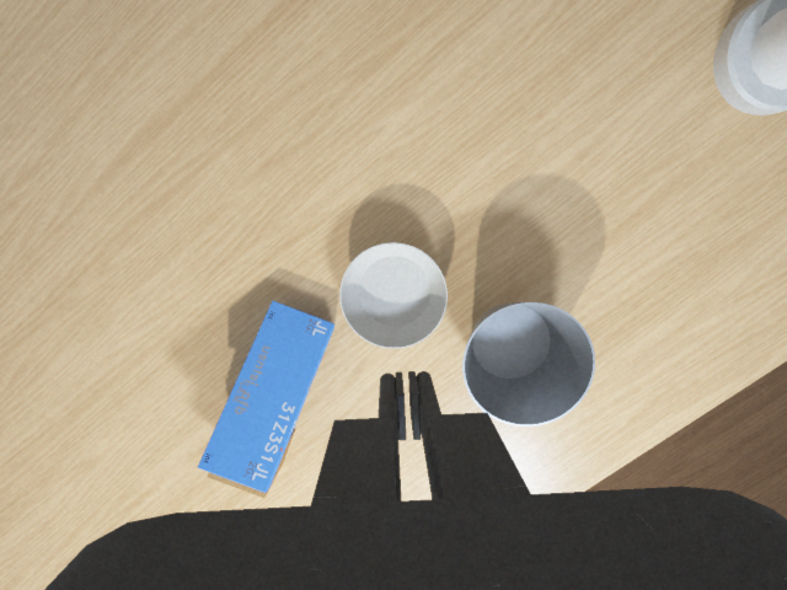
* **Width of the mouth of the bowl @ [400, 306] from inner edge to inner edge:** 9.1 cm
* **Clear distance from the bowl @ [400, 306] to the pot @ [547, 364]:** 2.7 cm
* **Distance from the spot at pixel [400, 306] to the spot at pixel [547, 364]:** 14.8 cm
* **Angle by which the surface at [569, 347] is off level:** 77°
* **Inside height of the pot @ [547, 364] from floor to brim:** 6.5 cm
